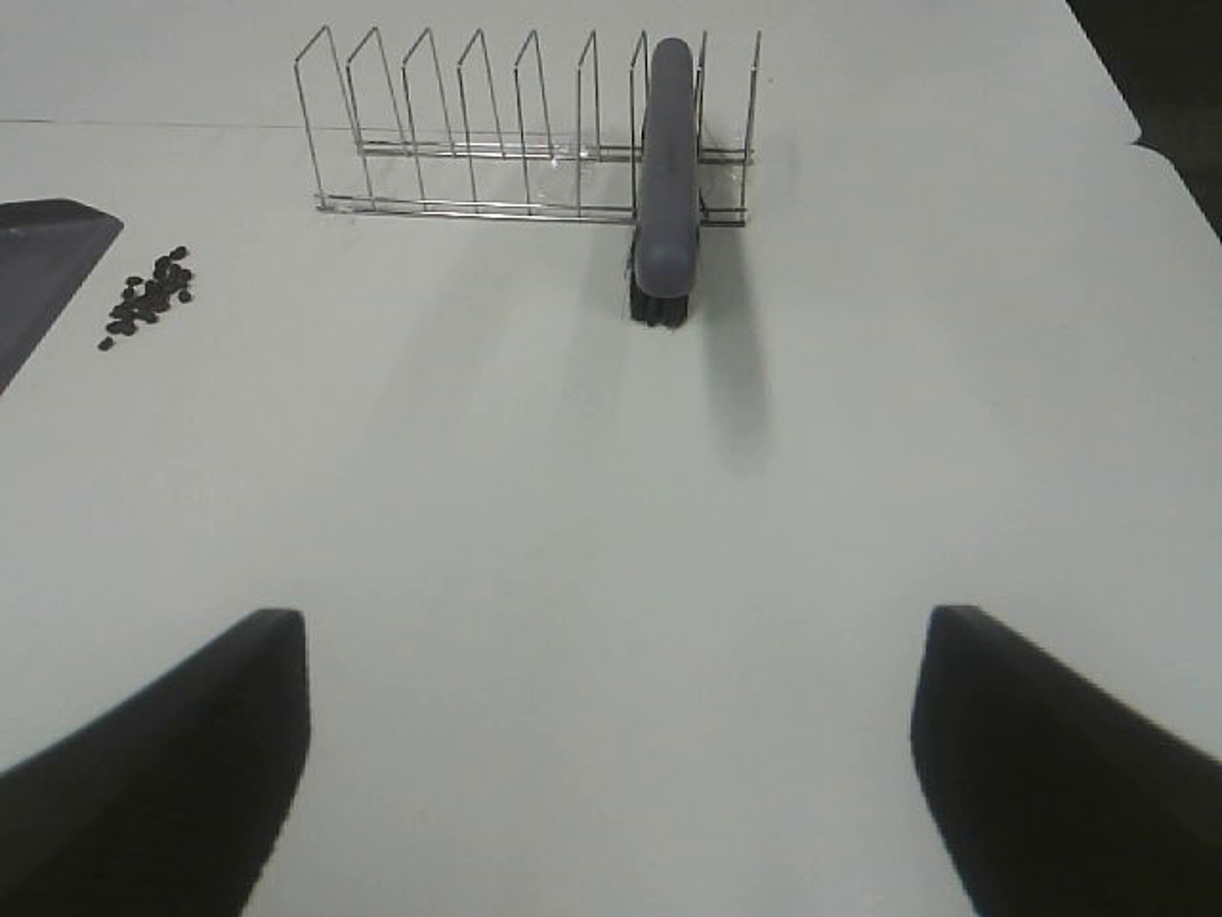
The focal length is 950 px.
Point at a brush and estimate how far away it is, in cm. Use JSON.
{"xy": [667, 172], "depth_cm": 50.3}
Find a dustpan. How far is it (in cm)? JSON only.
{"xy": [39, 266], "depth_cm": 62.2}
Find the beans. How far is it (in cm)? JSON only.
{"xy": [151, 295], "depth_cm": 59.7}
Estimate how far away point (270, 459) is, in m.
0.498
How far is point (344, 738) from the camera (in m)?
0.385
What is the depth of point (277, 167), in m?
0.711
